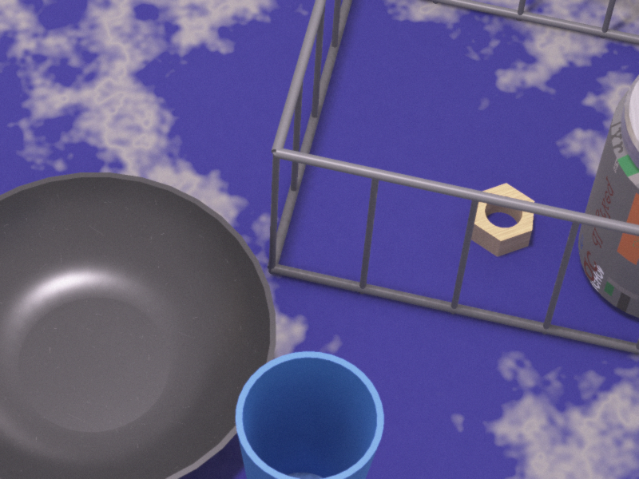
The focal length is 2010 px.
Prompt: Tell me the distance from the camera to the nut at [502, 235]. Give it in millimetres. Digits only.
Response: 1075

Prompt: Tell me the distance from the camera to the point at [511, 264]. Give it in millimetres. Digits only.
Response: 1086

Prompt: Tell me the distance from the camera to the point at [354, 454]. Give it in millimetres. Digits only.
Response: 968

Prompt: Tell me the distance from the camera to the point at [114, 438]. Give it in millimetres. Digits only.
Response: 1019

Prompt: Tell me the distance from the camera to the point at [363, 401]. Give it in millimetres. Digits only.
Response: 932

